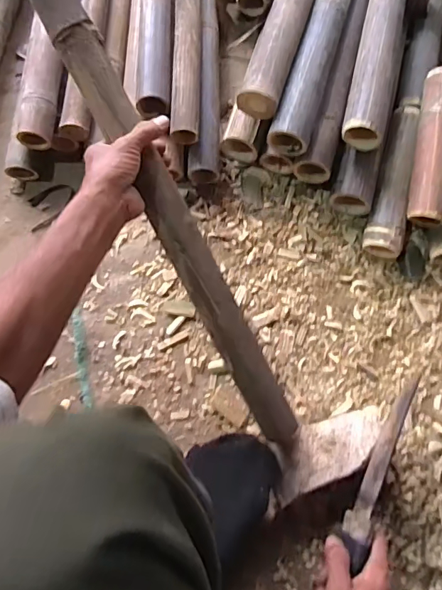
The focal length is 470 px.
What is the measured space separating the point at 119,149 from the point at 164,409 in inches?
14.70

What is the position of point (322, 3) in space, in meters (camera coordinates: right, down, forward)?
(0.175, -0.503, 0.725)

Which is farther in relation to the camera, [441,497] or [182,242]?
[441,497]

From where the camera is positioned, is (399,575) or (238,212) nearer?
(399,575)

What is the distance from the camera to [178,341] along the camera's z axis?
714mm

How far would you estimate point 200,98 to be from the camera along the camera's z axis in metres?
0.742

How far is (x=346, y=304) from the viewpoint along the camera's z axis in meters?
0.739

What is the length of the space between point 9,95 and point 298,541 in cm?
81.6

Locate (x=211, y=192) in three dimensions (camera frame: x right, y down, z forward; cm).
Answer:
(-1.6, -17.9, 76.8)

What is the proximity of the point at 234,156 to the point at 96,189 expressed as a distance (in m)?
0.374

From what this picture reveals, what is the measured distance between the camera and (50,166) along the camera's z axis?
754mm

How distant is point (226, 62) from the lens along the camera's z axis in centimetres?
83.2

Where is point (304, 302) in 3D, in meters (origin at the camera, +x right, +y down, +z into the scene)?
(0.130, 0.002, 0.736)

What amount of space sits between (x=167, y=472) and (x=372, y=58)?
68.6cm

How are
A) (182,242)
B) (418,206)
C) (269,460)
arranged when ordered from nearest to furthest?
(182,242) → (269,460) → (418,206)

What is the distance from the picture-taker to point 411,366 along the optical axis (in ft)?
2.364

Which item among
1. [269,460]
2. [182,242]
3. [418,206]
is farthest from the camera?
[418,206]

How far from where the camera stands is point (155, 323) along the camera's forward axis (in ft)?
2.346

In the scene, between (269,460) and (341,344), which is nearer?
(269,460)

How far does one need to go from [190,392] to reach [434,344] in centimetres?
37.2

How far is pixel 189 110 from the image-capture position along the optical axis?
701 millimetres

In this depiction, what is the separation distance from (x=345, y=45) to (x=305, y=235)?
346mm

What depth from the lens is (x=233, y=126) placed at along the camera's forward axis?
2.359 feet
